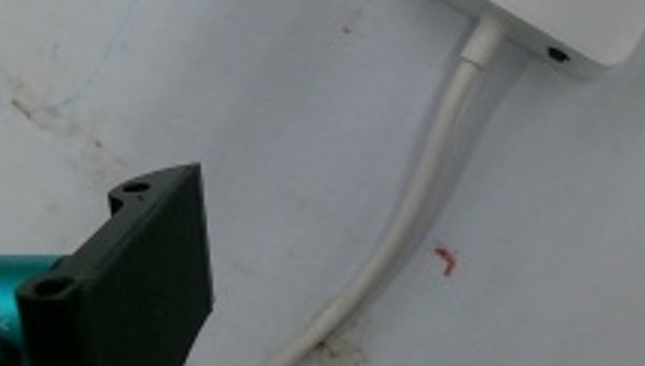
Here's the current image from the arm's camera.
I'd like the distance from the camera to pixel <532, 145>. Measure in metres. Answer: It's roughly 0.235 m from the lens.
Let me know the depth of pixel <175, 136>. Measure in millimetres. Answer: Pixel <175, 136> sits about 256 mm away.
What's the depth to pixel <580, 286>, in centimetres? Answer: Maybe 23.3 cm.
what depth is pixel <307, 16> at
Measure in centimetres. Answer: Estimated at 24.7 cm.
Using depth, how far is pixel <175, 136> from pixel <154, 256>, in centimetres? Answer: Best guess: 17.0 cm.
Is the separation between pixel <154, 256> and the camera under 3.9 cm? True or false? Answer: false
